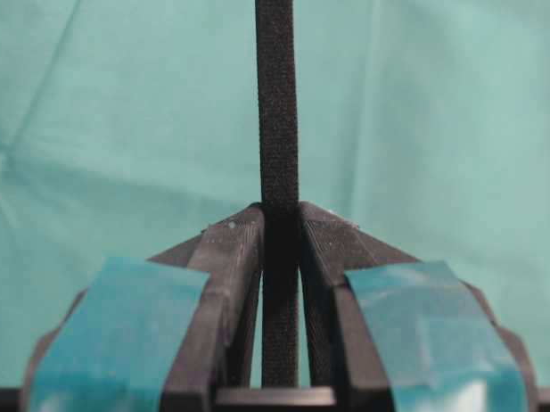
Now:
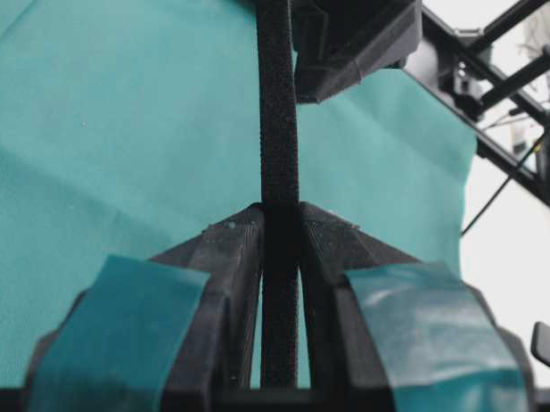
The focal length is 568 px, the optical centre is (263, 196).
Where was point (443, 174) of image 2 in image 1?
[549, 37]
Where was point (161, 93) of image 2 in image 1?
[211, 62]
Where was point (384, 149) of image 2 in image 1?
[471, 33]
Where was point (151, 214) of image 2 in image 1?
[232, 191]
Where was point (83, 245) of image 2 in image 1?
[175, 243]
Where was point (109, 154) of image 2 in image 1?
[176, 145]
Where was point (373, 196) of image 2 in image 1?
[468, 92]
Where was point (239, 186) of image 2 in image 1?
[315, 132]
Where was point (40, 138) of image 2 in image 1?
[108, 152]
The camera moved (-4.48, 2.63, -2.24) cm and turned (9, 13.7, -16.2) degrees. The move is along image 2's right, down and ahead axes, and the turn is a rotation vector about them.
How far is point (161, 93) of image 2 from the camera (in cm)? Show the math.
In image 1: (211, 62)
Lens distortion: small
Without the rotation = (211, 62) rotated by (-9, -13.7, 16.2) degrees = (102, 120)
Parallax in x = 102 - 161 = -59 px
Pixels from centre = 102 - 263 = -161 px
Depth = (focal length × move right - pixels from centre × move ahead) / parallax = (568 × (-4.48) - (-161) × (-2.24)) / (-59) = (-2544.64 - 360.64) / (-59) = -2905.28 / (-59) = 49.2 cm
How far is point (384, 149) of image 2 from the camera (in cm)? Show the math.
In image 1: (471, 33)
Lens distortion: small
Without the rotation = (471, 33) rotated by (-9, -13.7, 16.2) degrees = (347, 173)
Parallax in x = 347 - 384 = -37 px
Pixels from centre = 347 - 263 = 84 px
Depth = (focal length × move right - pixels from centre × move ahead) / parallax = (568 × (-4.48) - 84 × (-2.24)) / (-37) = (-2544.64 - (-188.16)) / (-37) = -2356.48 / (-37) = 63.7 cm
